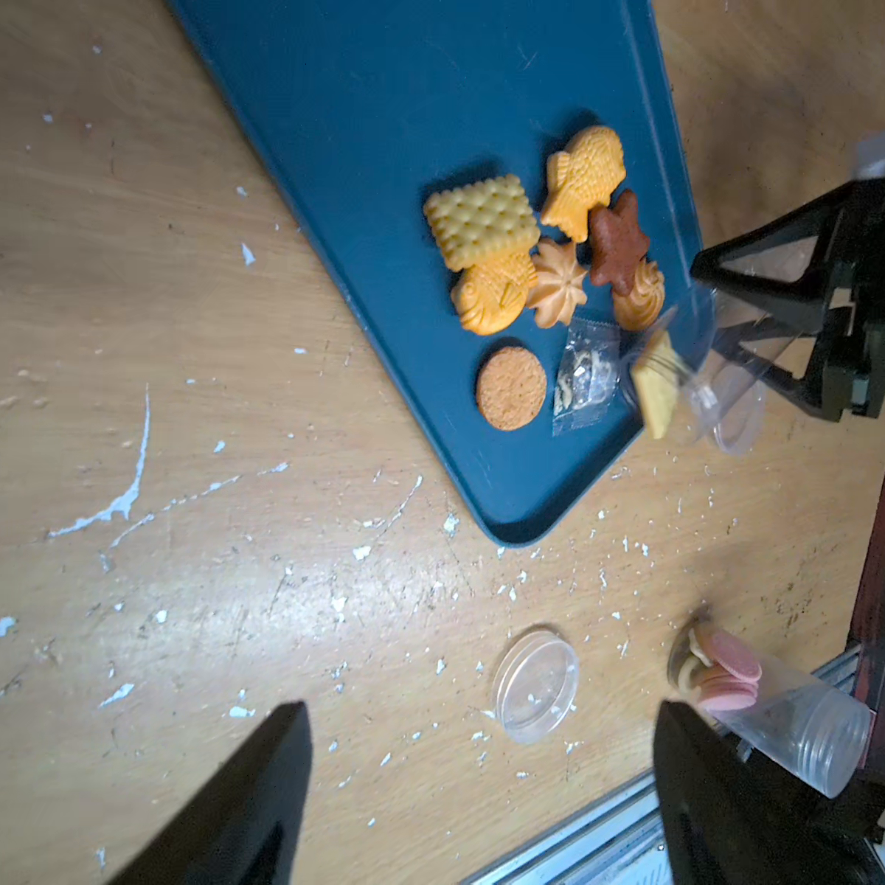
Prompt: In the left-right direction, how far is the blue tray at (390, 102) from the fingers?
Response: 3.5 cm left.

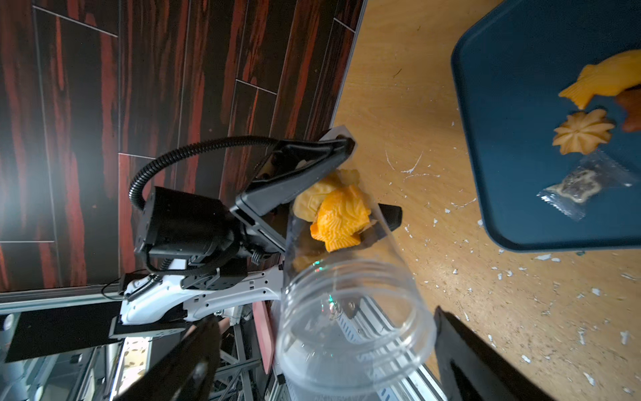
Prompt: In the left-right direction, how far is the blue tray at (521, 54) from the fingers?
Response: 25.1 cm right.

